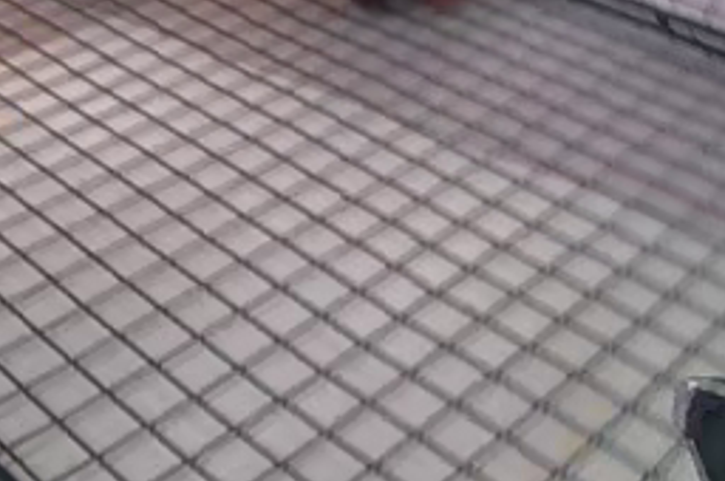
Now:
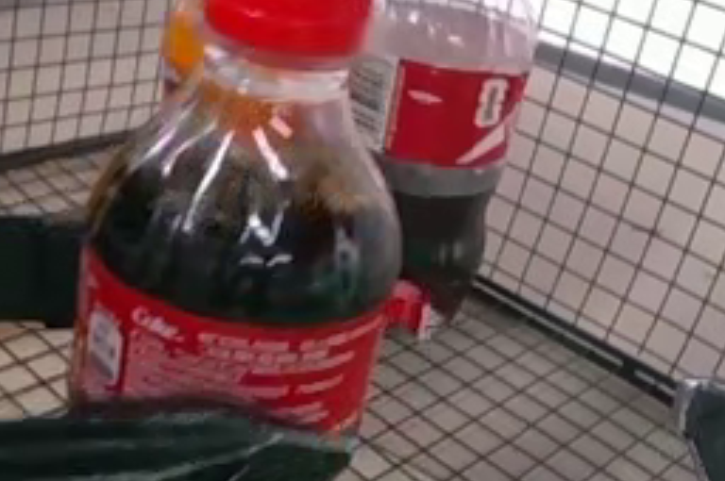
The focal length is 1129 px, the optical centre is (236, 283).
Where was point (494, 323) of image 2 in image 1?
out of view
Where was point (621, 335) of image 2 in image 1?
out of view
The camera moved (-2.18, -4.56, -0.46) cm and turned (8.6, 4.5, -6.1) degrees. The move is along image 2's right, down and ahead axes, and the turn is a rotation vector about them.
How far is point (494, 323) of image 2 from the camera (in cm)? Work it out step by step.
In image 1: out of view, so can't triangulate
Depth by eye: about 40.1 cm
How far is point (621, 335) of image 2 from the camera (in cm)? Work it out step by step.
In image 1: out of view, so can't triangulate
Depth by eye: about 39.6 cm
